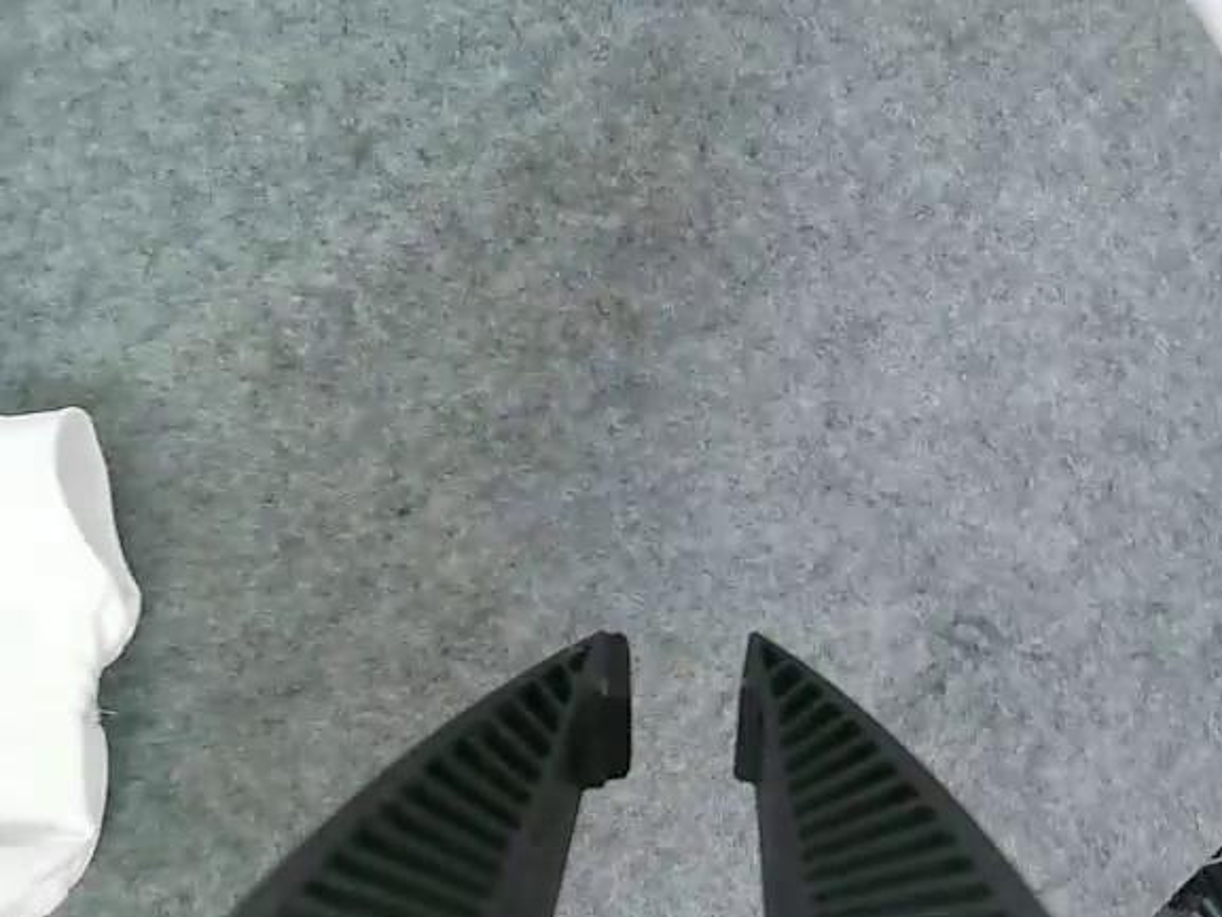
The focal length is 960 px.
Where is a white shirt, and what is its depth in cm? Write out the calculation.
Position in the image: (47, 659)
Endpoints: (70, 407), (70, 888)
Size in pixels = 888 - 407 = 481 px
Real size ~ 11.6 cm
Distance from the camera = focal length * real size / size in pixels = 960 * 11.6 / 481 = 23.2 cm
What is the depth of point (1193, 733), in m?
0.29
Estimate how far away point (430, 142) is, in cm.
26.2
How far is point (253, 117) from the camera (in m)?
0.26
